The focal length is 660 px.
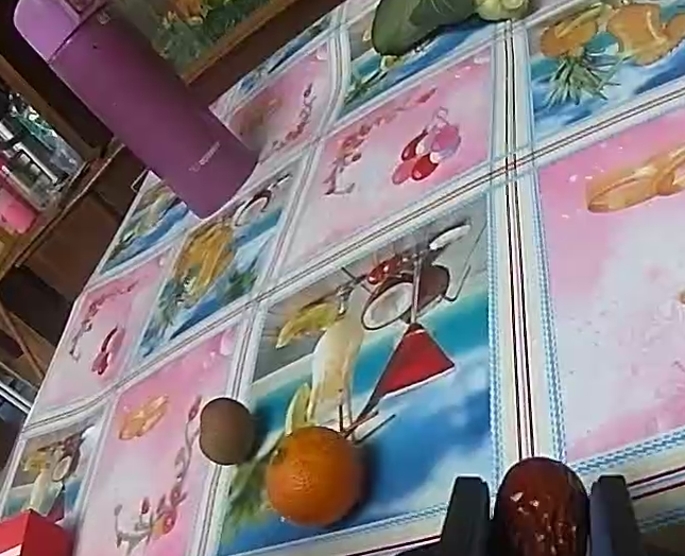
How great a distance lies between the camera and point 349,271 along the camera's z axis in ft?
0.950

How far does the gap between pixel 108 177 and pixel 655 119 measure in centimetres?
151.1

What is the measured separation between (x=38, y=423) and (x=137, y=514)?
23.1 cm

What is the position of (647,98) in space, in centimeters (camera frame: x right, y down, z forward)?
(11.5, -7.3, 22.9)

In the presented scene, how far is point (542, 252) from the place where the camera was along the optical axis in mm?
213

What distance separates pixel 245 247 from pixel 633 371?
28.2cm

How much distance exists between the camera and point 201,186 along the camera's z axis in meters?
0.481

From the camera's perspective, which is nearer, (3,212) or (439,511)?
(439,511)

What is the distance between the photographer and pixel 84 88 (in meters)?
0.435

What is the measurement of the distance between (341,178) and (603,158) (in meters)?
0.175

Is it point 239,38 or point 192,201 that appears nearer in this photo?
point 192,201

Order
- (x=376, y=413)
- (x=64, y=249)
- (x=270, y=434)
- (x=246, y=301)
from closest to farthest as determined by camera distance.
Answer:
(x=376, y=413), (x=270, y=434), (x=246, y=301), (x=64, y=249)

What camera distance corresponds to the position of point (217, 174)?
0.481m

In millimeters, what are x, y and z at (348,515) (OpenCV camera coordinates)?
(0, 74, 198)

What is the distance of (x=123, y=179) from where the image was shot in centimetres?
155.9

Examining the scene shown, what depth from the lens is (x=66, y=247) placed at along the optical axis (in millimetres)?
1672

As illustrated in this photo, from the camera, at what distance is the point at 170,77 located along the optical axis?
17.94 inches

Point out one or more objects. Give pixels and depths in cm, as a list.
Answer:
- dark red date [538, 530]: 10.5 cm
